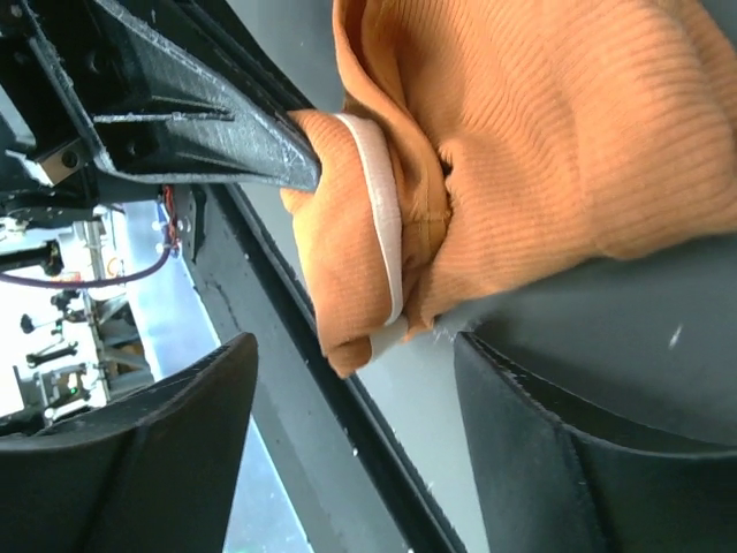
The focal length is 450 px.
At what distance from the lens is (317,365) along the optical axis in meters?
0.260

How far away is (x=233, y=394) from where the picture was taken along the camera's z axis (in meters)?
0.117

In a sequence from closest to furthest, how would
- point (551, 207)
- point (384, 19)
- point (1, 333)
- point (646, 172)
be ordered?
point (646, 172) < point (551, 207) < point (384, 19) < point (1, 333)

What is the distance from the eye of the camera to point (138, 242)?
0.662 m

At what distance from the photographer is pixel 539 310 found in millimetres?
125

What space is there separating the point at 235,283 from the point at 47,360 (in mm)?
3182

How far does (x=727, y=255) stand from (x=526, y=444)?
5.4cm

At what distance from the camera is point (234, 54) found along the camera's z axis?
0.140 metres

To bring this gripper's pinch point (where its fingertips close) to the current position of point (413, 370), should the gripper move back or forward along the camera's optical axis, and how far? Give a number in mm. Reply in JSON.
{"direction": "forward", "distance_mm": 29}

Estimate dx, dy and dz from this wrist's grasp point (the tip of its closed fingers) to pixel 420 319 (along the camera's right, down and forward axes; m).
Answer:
(0.021, -0.007, 0.003)

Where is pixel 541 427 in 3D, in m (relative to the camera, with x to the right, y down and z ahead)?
(0.030, 0.026, 0.078)

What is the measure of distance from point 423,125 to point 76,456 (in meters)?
0.115

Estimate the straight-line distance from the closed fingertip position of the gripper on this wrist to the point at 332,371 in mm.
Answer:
114

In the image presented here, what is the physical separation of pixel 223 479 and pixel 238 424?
16mm

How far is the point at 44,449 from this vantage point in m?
0.053

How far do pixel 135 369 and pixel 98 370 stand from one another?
0.217m

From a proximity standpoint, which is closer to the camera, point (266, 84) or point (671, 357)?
point (671, 357)

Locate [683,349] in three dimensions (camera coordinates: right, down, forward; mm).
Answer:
(68, 15, 96)

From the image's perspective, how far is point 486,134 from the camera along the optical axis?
112 millimetres

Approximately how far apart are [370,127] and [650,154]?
8.1 cm

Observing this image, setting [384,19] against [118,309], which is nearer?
[384,19]

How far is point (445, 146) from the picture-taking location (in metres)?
0.123

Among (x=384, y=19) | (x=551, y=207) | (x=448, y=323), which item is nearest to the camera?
(x=551, y=207)

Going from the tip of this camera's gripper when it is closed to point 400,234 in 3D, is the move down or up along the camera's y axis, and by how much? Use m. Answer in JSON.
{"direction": "up", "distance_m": 0.034}

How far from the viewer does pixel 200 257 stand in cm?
39.1

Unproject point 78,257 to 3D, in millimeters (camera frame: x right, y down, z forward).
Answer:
(-829, -65, 1279)
